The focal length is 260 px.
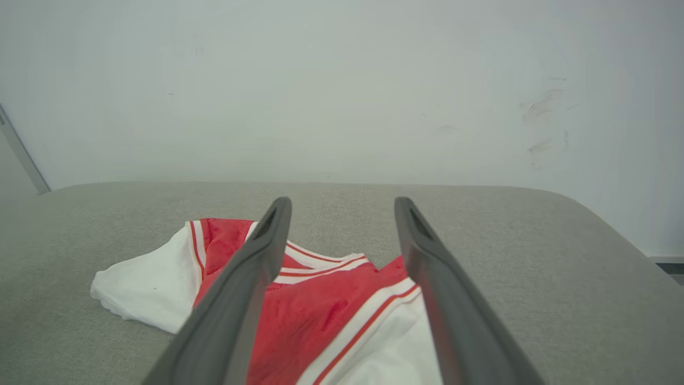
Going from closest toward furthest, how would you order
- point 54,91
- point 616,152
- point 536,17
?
point 536,17
point 616,152
point 54,91

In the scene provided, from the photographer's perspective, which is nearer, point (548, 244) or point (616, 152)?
point (548, 244)

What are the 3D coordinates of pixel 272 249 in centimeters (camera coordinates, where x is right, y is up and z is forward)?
(-2.3, -2.0, 8.6)

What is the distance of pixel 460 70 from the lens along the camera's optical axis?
53.0 cm

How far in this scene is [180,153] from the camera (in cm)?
70.5

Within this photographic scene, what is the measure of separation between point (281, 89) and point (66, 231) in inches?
18.29

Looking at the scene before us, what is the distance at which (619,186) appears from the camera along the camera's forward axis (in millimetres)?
588

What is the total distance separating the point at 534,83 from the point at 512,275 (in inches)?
17.52

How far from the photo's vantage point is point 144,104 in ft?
2.151

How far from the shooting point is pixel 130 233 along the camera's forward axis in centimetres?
36.9

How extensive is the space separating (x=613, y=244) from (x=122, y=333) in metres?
0.569

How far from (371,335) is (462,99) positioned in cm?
53.1

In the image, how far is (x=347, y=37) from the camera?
530 mm

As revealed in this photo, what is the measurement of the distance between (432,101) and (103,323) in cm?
62.7

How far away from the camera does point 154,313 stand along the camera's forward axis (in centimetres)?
23.5

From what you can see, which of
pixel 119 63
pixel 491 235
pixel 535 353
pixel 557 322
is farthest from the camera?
pixel 119 63

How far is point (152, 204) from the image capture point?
0.449 meters

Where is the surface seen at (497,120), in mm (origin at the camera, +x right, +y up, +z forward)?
(340, 152, 561)

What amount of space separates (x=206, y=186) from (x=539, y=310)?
0.543 metres

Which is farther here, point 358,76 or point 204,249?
point 358,76

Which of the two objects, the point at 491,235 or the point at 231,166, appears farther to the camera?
the point at 231,166

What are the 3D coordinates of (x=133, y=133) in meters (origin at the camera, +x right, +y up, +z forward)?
(-0.572, 0.154, 0.699)

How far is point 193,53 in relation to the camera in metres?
0.583
